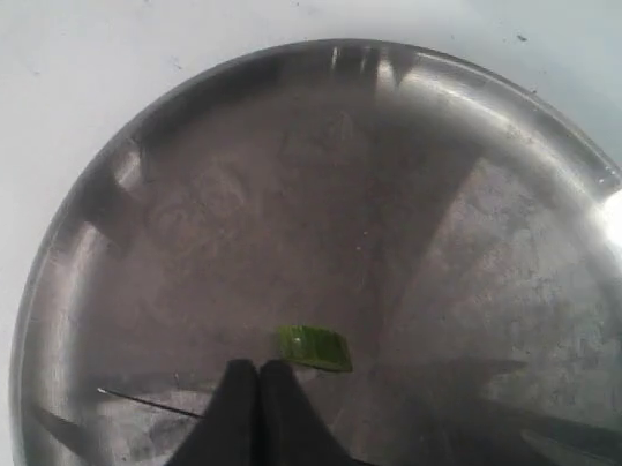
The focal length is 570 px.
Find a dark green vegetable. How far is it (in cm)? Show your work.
Position in the image: (313, 346)
Opposite edges: (279, 340), (349, 354)
Size in the image = √((349 − 279)² + (354 − 340)²) = 71 px
Physical size ≈ 2.7 cm
Depth = focal length × physical size / size in the image = 570 × 2.7 / 71 = 21.7 cm
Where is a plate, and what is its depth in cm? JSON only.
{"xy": [380, 193], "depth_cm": 24.3}
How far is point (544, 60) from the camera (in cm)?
27.9
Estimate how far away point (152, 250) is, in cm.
22.6
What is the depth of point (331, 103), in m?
0.25
